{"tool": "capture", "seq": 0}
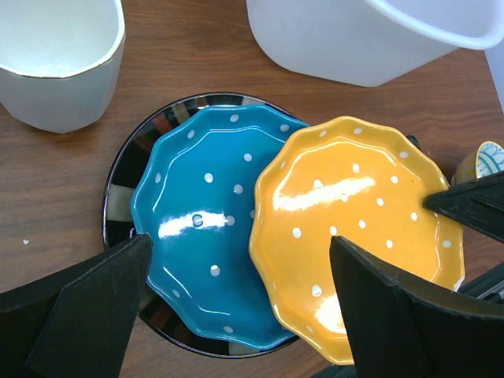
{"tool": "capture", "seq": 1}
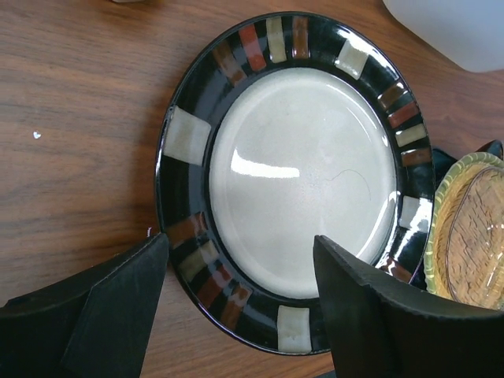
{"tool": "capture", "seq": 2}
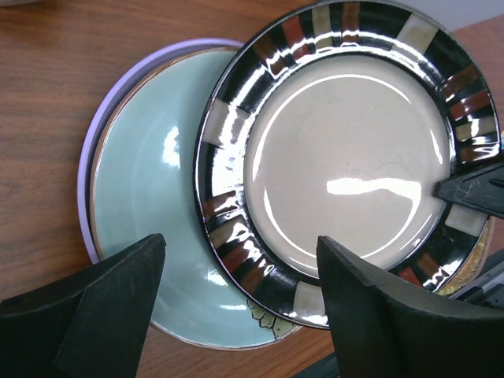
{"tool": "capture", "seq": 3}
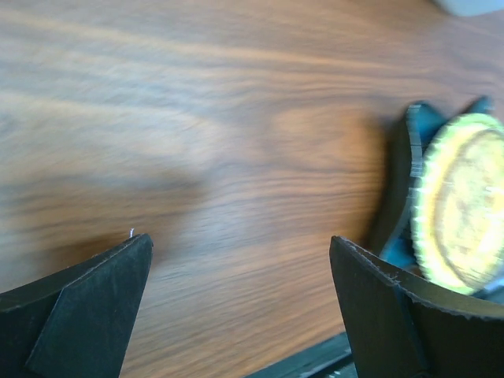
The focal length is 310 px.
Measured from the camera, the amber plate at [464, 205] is 12 in away.
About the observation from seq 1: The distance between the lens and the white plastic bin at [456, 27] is 11 in.
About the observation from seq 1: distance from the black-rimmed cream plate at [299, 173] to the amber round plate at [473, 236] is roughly 9 in
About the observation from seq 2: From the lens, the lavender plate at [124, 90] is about 6 in away.
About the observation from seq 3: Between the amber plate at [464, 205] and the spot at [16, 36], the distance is 15 in.
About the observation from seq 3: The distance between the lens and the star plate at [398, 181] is 11 in.
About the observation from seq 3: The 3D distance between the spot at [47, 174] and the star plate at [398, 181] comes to 10 in.
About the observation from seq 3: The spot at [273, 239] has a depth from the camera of 9 in.
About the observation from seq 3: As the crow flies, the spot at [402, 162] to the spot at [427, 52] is 5 in.
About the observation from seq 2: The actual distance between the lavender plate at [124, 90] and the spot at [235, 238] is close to 4 in.
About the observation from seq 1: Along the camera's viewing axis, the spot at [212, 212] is 7 in out.
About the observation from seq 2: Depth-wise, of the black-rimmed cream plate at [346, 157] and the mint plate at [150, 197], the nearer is the mint plate.
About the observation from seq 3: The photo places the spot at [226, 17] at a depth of 7 in.
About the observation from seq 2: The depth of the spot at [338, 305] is 4 in.
